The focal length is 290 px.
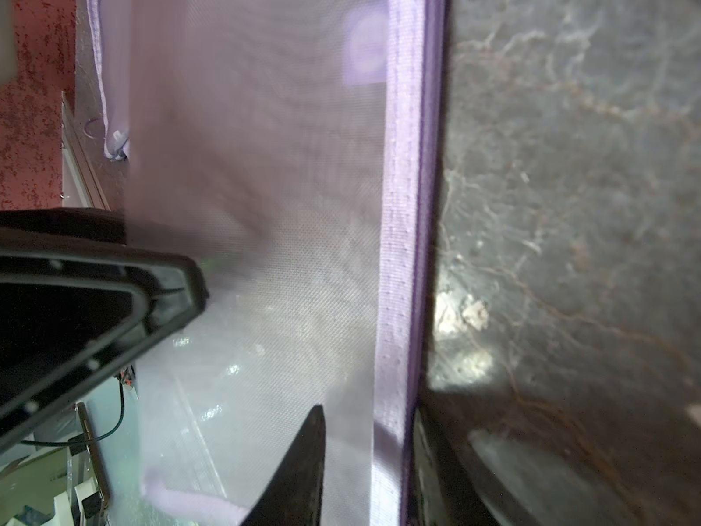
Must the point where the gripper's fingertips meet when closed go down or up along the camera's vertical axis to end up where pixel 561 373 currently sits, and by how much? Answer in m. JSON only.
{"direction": "up", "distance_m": 0.024}

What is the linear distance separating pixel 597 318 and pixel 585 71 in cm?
5.0

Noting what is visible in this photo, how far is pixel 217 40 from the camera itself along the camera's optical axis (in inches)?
5.33

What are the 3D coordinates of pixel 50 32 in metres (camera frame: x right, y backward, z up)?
(-0.358, -0.363, 0.257)

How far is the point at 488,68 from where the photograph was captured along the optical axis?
7.2 cm

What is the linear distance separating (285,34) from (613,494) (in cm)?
16.0

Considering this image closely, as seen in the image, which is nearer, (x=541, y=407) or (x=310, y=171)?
(x=541, y=407)

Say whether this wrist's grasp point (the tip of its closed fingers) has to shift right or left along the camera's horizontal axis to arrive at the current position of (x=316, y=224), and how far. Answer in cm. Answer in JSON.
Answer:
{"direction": "left", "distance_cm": 1.8}

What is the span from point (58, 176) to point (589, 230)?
25.83 inches

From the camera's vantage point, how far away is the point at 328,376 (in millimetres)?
124

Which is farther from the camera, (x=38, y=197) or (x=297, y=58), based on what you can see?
(x=38, y=197)

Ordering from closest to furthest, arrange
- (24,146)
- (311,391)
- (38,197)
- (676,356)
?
(676,356)
(311,391)
(24,146)
(38,197)

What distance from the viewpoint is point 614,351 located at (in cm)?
6.2

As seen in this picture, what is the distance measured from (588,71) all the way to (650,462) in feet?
0.258

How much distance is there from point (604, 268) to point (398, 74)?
0.069 metres

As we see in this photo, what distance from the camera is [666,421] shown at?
0.058m

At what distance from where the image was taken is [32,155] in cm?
43.5

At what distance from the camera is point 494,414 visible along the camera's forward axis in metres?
0.082

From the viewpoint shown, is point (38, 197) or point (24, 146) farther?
point (38, 197)

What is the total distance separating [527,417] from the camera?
0.249ft

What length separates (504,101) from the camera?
7.0 cm

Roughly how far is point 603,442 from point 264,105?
14.6 centimetres

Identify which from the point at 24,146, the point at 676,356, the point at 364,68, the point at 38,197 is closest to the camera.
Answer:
the point at 676,356

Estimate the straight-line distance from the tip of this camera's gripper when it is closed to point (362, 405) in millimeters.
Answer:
17

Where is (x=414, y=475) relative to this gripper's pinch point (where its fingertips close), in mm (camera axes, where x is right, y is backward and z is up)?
(17, -5, -19)

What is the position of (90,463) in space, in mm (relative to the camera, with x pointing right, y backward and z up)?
(-451, -541, -324)

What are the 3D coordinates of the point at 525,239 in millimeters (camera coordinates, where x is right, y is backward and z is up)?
(43, -71, 6)
